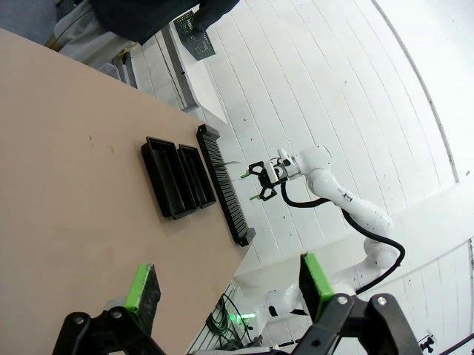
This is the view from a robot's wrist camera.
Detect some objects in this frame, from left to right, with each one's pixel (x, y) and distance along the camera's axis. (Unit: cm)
- black plastic tray: [171, 187]; 63.9 cm
- black plastic tray: [203, 194]; 80.3 cm
- black slotted rack: [207, 136]; 102.5 cm

